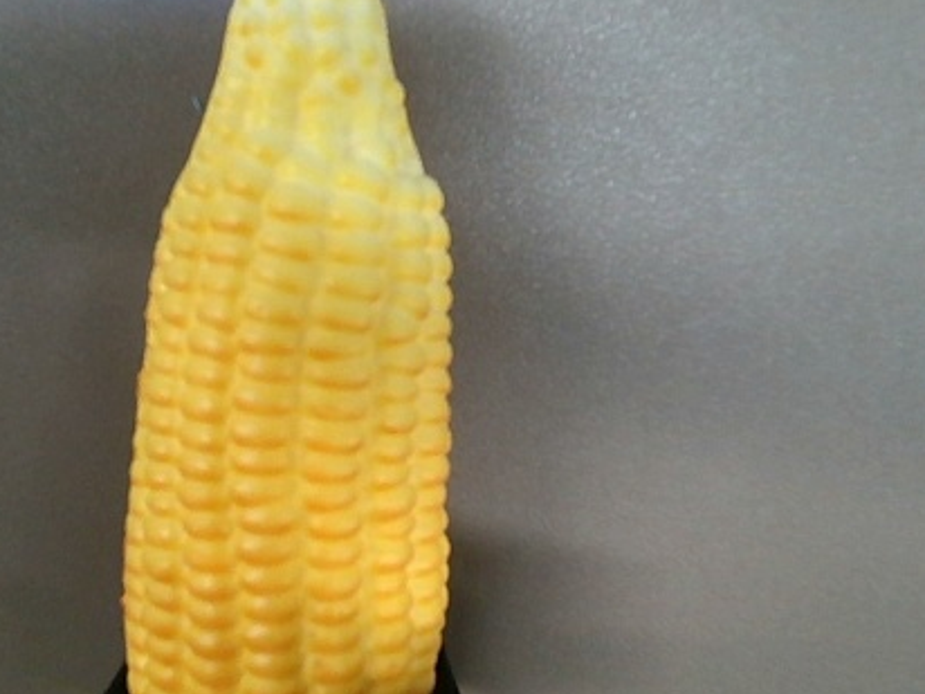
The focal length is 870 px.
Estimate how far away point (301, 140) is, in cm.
10.7
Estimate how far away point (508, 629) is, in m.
0.159
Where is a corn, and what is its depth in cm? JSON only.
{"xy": [286, 544], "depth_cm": 11.1}
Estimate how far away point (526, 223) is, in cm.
13.9
